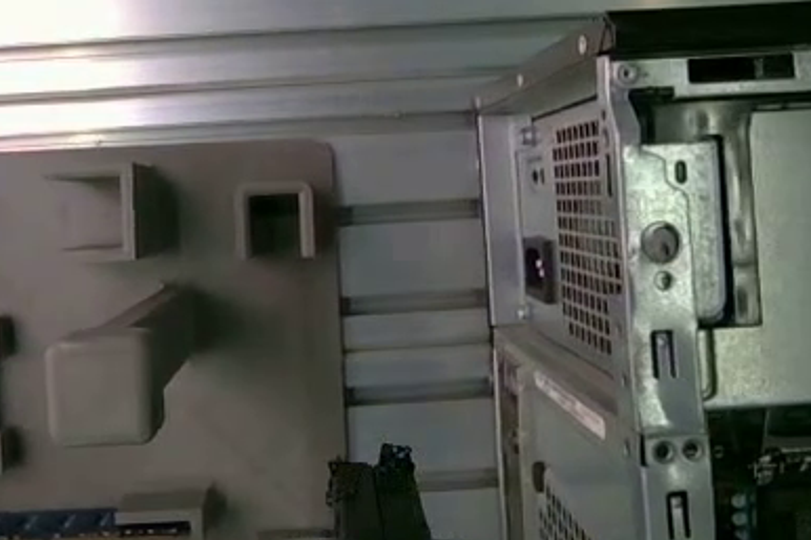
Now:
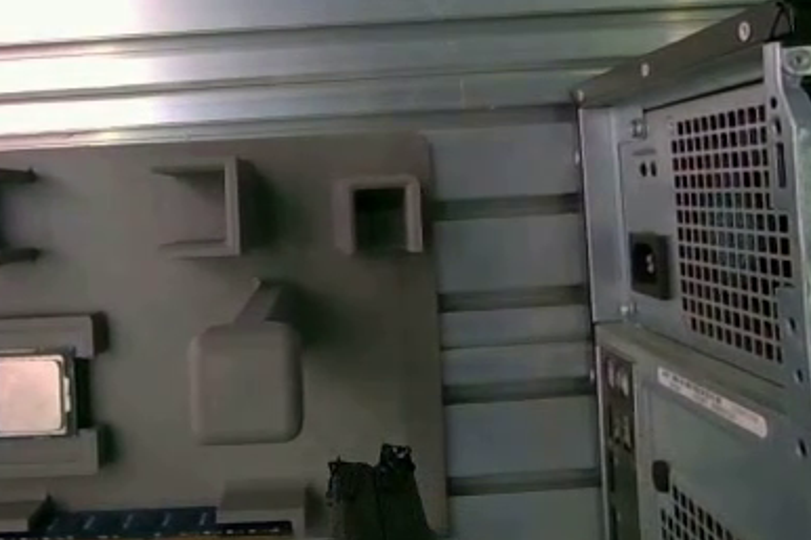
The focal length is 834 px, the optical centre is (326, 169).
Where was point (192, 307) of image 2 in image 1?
[97, 311]
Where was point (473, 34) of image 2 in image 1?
[377, 42]
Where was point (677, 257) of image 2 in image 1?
[559, 262]
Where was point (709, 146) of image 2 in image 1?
[578, 154]
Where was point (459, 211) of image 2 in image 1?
[365, 216]
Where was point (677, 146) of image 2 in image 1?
[557, 154]
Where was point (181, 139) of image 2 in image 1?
[92, 145]
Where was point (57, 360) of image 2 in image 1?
out of view
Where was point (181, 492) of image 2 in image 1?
[86, 494]
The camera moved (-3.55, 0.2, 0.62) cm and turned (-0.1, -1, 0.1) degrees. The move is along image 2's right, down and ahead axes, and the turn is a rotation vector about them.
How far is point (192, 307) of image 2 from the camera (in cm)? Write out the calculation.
Same point in image 1: (97, 311)
Lens distortion: small
With the camera's turn undone = (97, 311) rotated by (0.1, 1, -0.1) degrees = (113, 309)
Shift in x = 113 − 192 = -79 px
Pixels from centre = 113 − 326 = -213 px
Depth = (focal length × move right − pixels from centre × move ahead) ÷ shift = (834 × (-3.55) − (-213) × 0.62) ÷ (-79) = (-2960.7 − (-132.06)) ÷ (-79) = -2828.64 ÷ (-79) = 35.8 cm
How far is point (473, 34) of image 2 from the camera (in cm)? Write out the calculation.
Same point in image 1: (377, 42)
Lens distortion: small
With the camera's turn undone = (377, 42) rotated by (0.1, 1, -0.1) degrees = (391, 40)
Shift in x = 391 − 473 = -82 px
Pixels from centre = 391 − 326 = 65 px
Depth = (focal length × move right − pixels from centre × move ahead) ÷ shift = (834 × (-3.55) − 65 × 0.62) ÷ (-82) = (-2960.7 − 40.3) ÷ (-82) = -3001 ÷ (-82) = 36.6 cm
